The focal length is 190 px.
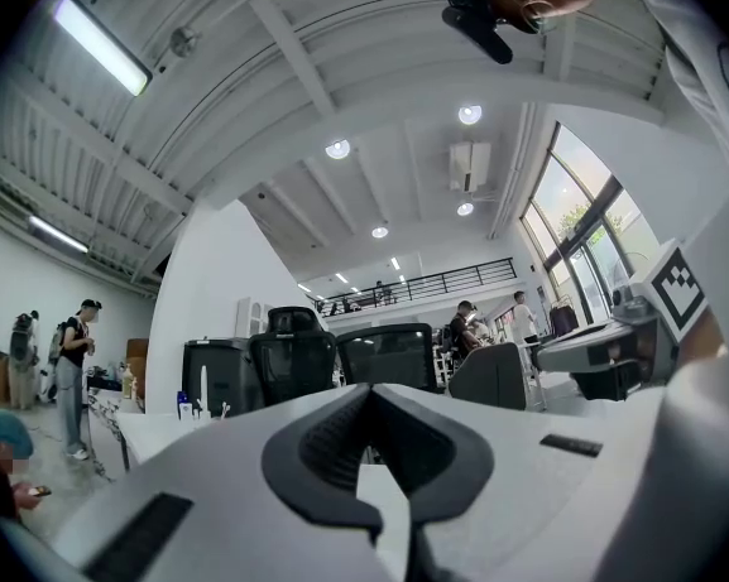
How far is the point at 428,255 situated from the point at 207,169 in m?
6.51

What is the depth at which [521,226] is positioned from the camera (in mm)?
4926

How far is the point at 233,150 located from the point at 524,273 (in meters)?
7.41

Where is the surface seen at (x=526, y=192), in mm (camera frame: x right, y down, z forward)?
(4593, -2836, 4060)

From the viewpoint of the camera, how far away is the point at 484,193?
5221 mm

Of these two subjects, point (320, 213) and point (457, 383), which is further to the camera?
point (320, 213)

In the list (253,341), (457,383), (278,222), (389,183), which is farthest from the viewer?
(278,222)

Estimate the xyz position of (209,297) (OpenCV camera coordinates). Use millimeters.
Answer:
(-1803, 71, 1862)

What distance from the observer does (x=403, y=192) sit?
559.6 centimetres

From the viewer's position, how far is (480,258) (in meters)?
6.12

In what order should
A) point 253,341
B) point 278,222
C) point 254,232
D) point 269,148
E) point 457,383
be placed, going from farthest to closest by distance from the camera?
point 278,222 → point 254,232 → point 269,148 → point 253,341 → point 457,383

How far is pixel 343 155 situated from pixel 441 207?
13.149ft

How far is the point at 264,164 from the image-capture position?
4.291 feet

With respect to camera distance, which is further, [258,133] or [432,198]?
[432,198]

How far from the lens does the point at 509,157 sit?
3.56 meters

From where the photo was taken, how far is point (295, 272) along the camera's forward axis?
24.246ft

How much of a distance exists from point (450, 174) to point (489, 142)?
4.705ft

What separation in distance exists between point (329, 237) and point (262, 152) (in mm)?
6228

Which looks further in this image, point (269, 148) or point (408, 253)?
point (408, 253)

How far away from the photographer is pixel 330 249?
7.36 m

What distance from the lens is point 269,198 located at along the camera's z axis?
515.3cm

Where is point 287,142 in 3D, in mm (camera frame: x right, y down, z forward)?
(-588, -1132, 1173)

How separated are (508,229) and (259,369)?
25.310ft
